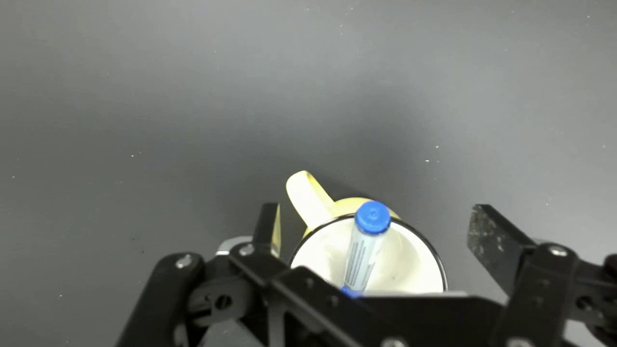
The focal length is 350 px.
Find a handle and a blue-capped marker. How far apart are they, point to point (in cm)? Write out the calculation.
Handle: pixel (311, 200), depth ≈ 21.7 cm
Blue-capped marker: pixel (371, 225), depth ≈ 18.0 cm
Offset in the image plane ≈ 3.2 cm
Depth offset = 21.7 - 18.0 = 3.7 cm
Distance = sqrt(offset in the image plane^2 + depth offset^2) = sqrt(3.2^2 + 3.7^2) = 4.9 cm
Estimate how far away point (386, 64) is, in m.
0.274
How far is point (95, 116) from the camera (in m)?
0.297
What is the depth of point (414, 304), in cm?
9.3
